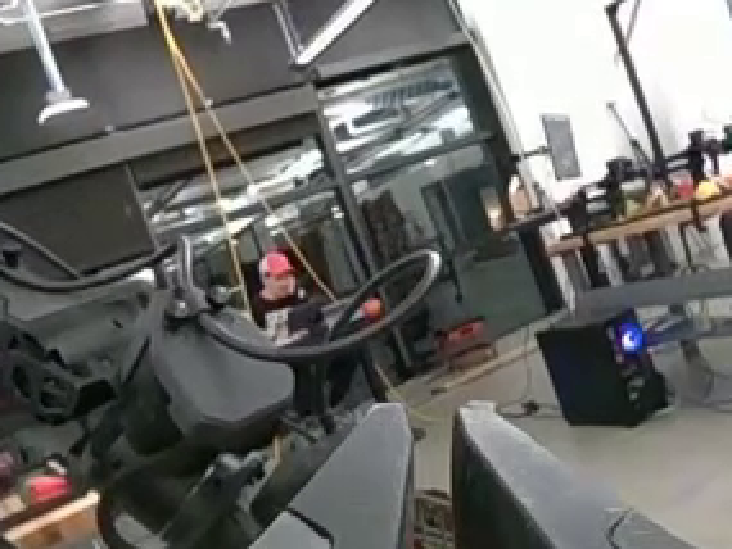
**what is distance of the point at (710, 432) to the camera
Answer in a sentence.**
In this image, the depth of the point at (710, 432) is roughly 3.08 meters.

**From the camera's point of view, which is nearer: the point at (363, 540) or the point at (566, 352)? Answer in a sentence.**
Measured from the camera, the closer of the point at (363, 540) and the point at (566, 352) is the point at (363, 540).

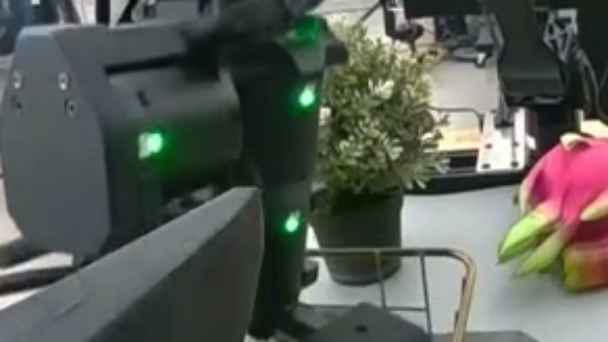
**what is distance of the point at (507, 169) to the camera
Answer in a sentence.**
In this image, the depth of the point at (507, 169) is roughly 0.68 meters.

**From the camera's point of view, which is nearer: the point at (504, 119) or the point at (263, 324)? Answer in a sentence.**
Measured from the camera, the closer of the point at (504, 119) and the point at (263, 324) is the point at (263, 324).

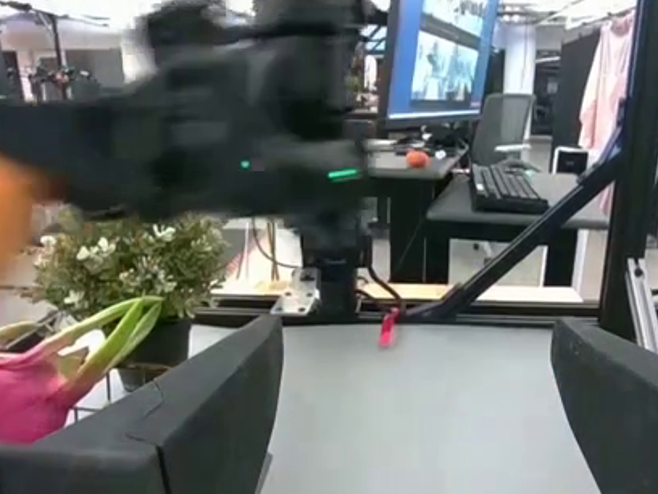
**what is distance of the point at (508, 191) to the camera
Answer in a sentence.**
In this image, the depth of the point at (508, 191) is roughly 1.06 meters.

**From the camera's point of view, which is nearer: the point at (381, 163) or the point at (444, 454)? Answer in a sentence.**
Measured from the camera, the closer of the point at (381, 163) and the point at (444, 454) is the point at (444, 454).

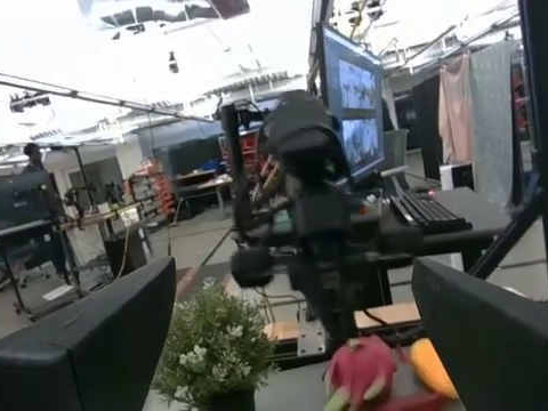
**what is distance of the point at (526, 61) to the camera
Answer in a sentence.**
In this image, the depth of the point at (526, 61) is roughly 0.54 meters.

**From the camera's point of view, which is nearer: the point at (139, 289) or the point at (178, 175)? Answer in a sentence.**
Measured from the camera, the closer of the point at (139, 289) and the point at (178, 175) is the point at (139, 289).

